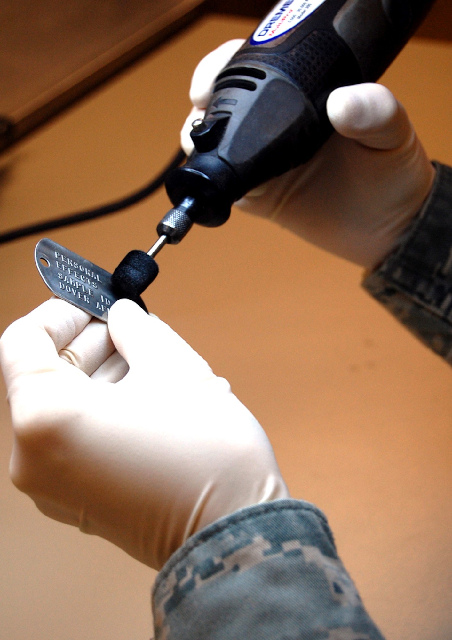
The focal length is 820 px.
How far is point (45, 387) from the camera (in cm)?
34.5
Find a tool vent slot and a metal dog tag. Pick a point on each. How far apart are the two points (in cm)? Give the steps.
Tool vent slot: pixel (242, 72), depth ≈ 40.9 cm
Metal dog tag: pixel (75, 278), depth ≈ 37.6 cm
Difference across the image ≈ 12.9 cm
Depth difference = 40.9 - 37.6 = 3.3 cm
Distance = sqrt(difference across the image^2 + depth difference^2) = sqrt(12.9^2 + 3.3^2) = 13.3 cm
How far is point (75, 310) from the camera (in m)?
0.375
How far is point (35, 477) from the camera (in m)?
0.344
